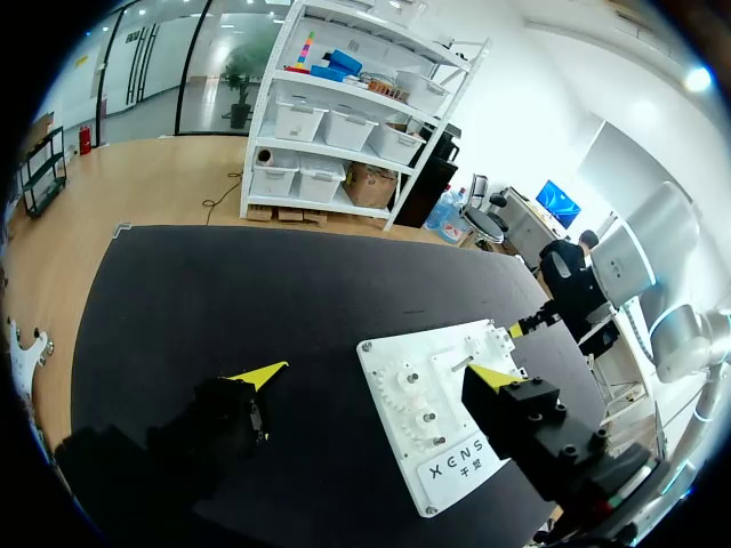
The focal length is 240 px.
<question>Find the distance between the spot at (356, 115) and the camera.</question>
<answer>Somewhere near 1.15 m.</answer>
<question>Check whether the distance from the camera to the spot at (530, 119) exceeds 4 m. True or false?</question>
<answer>False</answer>
<question>In this picture, how far from the camera is the spot at (344, 156)?</question>
<answer>It's roughly 1.26 m from the lens.</answer>
<question>Compute the depth of the spot at (552, 233) in camera coordinates.</question>
<answer>Depth: 2.16 m.</answer>
